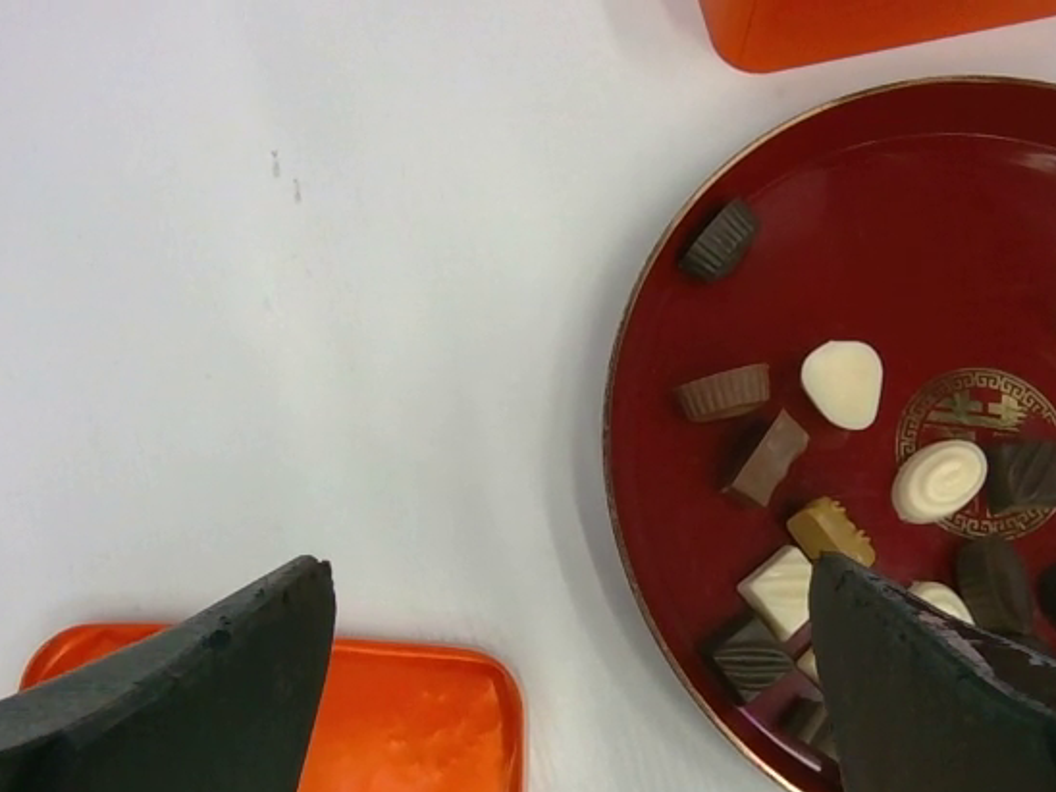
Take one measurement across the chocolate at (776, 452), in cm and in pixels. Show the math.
Real size: about 3.4 cm
Opposite edges: (744, 499), (797, 423)
Apparent size = sqrt((797 - 744)^2 + (499 - 423)^2) = 93 px
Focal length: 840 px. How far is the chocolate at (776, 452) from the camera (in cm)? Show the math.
Depth = focal length * real size / apparent size = 840 * 3.4 / 93 = 30.7 cm
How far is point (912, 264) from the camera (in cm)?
34.2
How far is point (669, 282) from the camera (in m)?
0.33
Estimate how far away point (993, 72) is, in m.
0.36
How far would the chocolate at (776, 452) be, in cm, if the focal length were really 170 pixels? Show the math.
Depth = focal length * real size / apparent size = 170 * 3.4 / 93 = 6.2 cm
